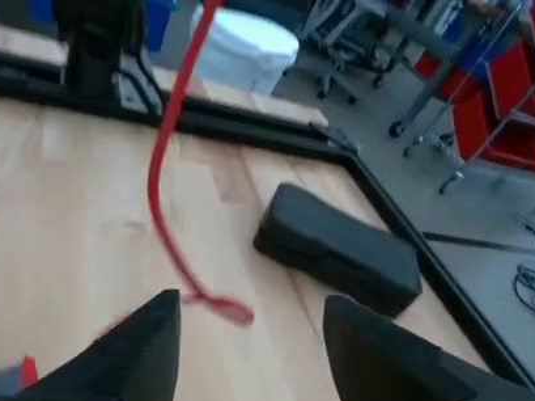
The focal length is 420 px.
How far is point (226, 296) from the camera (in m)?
0.345
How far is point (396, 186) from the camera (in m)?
2.580
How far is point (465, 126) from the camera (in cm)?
272.0
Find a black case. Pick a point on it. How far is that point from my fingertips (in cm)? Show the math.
Where the fingertips would meet: at (256, 310), depth ≈ 10.9 cm
Black case: at (313, 237), depth ≈ 38.1 cm
Ahead = object depth - fingertip depth = 38.1 - 10.9 = 27.2 cm
Right of the fingertips ≈ 7.8 cm
Down from the fingertips ≈ -1.9 cm
Distance = sqrt(ahead^2 + right^2 + down^2) = sqrt(27.2^2 + 7.8^2 + (-1.9)^2) = 28.4 cm
